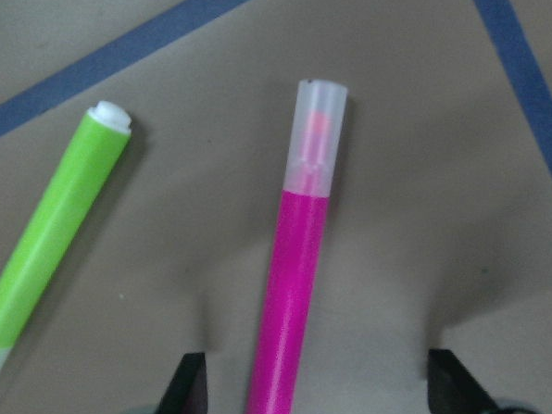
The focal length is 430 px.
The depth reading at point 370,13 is 5.5 inches.
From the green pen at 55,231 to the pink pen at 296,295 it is 3.3 inches.
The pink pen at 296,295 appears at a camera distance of 5.5 inches.
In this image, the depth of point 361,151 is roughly 5.7 inches.
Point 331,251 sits 5.9 inches from the camera.
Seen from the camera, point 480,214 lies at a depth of 5.6 inches.
